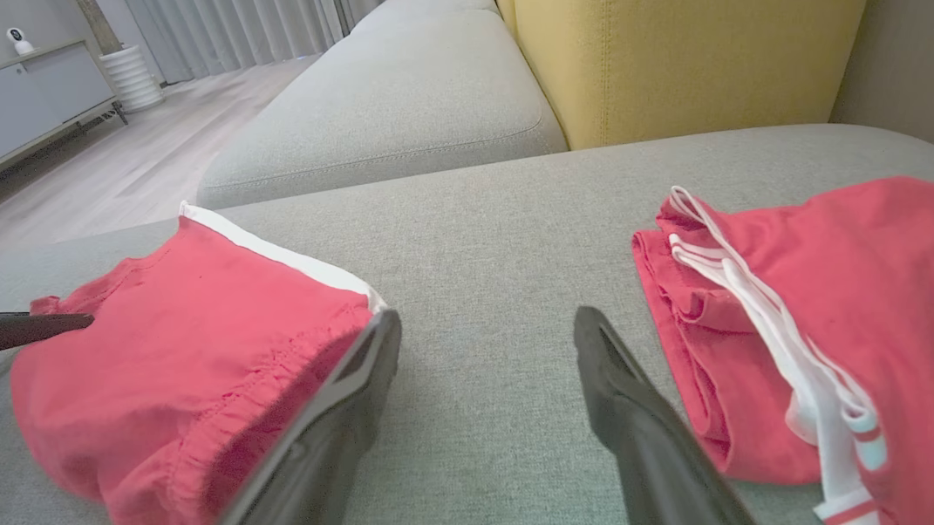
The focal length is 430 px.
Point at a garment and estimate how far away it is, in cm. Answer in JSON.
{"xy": [219, 312], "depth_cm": 24.6}
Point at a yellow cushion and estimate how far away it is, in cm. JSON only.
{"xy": [687, 33], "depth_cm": 44.3}
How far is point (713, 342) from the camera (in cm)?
19.3
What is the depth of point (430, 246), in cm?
30.0
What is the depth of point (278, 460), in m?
0.068
